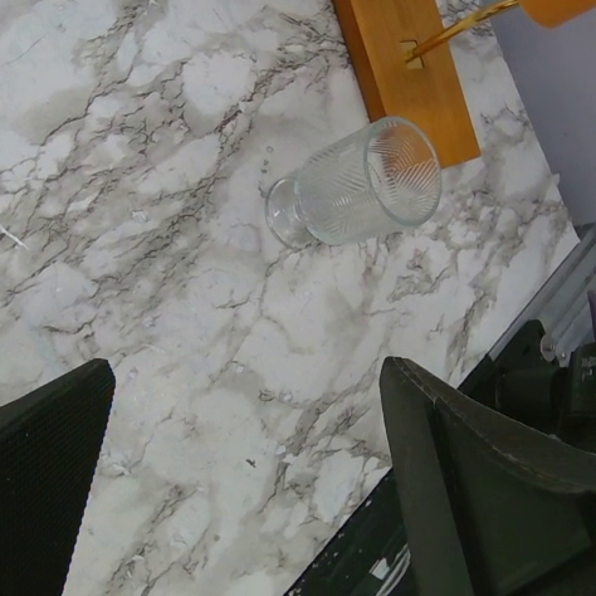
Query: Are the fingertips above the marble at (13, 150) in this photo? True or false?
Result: false
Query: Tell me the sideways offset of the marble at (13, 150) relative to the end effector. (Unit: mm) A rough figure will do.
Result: 140 left
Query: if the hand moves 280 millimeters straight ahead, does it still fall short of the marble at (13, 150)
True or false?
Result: false
